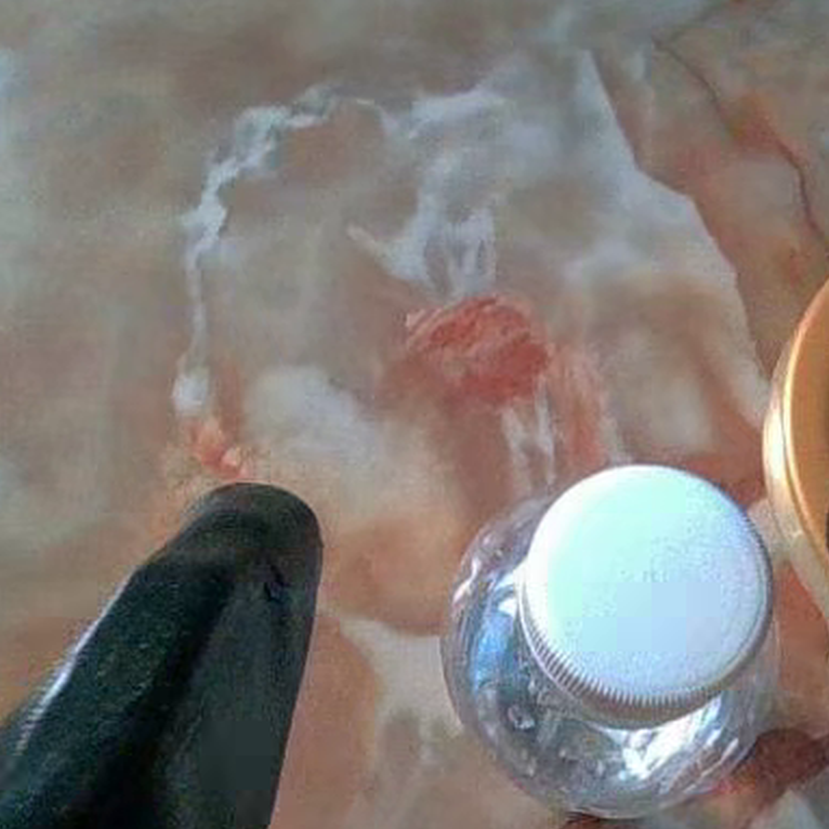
Q: How wide is the white cap from the gripper's point of view, in centimeters? No need to be exact. Number only.
A: 3
Q: Estimate how far from the lens the bottle is. I need it in centimeters. No need to be exact. Number only.
A: 10
